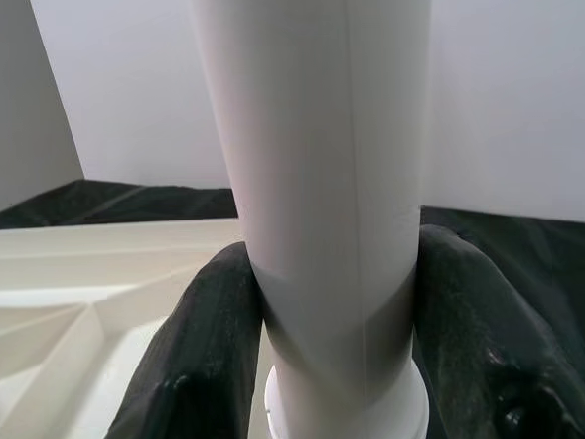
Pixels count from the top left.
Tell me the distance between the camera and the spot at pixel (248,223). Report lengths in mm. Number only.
73
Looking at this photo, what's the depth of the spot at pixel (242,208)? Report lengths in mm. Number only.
73
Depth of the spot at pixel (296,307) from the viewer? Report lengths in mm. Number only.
74
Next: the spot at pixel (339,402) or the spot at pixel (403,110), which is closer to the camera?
spot at pixel (403,110)
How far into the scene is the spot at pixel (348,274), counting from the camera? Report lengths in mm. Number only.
68
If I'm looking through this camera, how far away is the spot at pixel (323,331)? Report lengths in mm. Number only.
75
